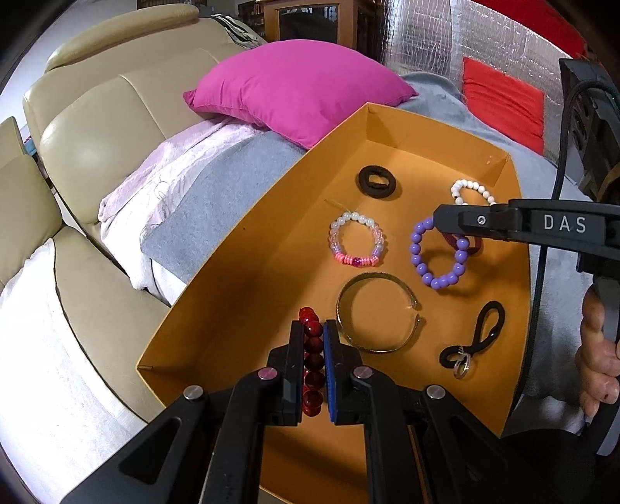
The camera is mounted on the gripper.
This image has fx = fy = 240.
The spot at column 386, row 379 is at a depth of 7.2 centimetres.
Of the spot at column 148, row 308 and the orange tray at pixel column 248, row 279, the shallower in depth is the orange tray at pixel column 248, row 279.
The distance from the spot at column 179, row 147 to the orange tray at pixel column 248, row 279 is 35.2 centimetres.
Looking at the spot at column 432, row 285 and the spot at column 179, row 147, the one further back is the spot at column 179, row 147.
Looking through the camera, the spot at column 225, row 365 is about 15.5 centimetres away.
Along the camera's viewing axis, the spot at column 409, row 234 is 20.2 centimetres out.
The range from the camera to the spot at column 231, row 382 is 14.8 centimetres.
